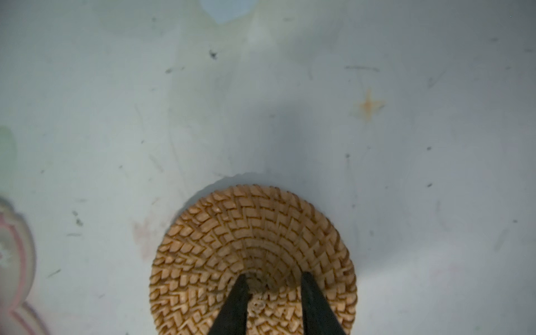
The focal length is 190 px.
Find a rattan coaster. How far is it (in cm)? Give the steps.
Location: (252, 231)
Edges: (153, 260), (350, 260)
Apparent size = 350 - 153 = 197 px
True size ≈ 10.0 cm
Distance from the camera = focal length * true size / apparent size = 190 * 10.0 / 197 = 9.6 cm
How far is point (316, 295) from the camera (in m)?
0.077
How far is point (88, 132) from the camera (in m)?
0.102
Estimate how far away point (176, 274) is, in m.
0.095
